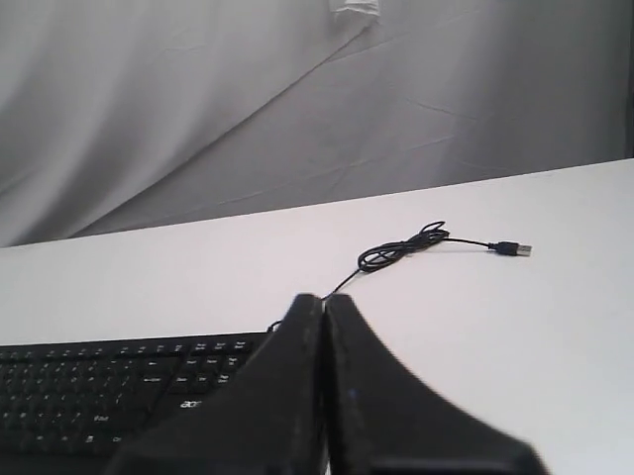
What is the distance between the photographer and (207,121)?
3.886ft

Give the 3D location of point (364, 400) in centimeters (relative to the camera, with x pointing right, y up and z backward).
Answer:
(0.7, -2.6, -6.9)

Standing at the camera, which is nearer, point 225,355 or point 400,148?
point 225,355

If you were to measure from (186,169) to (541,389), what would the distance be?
105.5 centimetres

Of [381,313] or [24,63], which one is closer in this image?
[381,313]

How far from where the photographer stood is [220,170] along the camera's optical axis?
1251 mm

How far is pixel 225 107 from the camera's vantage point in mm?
1169

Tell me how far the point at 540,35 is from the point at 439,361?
90.2 centimetres

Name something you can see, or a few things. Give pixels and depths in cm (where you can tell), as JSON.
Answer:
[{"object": "keyboard", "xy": [110, 391], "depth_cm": 41.5}, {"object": "cable", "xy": [400, 250]}]

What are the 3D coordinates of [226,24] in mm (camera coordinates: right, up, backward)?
(-198, 429, -1086)

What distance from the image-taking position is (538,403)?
343 millimetres

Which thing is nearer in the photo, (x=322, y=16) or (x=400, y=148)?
(x=322, y=16)

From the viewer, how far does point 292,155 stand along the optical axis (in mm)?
1225

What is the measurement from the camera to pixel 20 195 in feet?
4.13

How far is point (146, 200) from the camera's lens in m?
1.31

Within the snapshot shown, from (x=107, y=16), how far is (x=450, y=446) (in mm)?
1209

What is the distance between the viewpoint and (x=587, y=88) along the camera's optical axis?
1079mm

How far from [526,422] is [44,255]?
739 mm
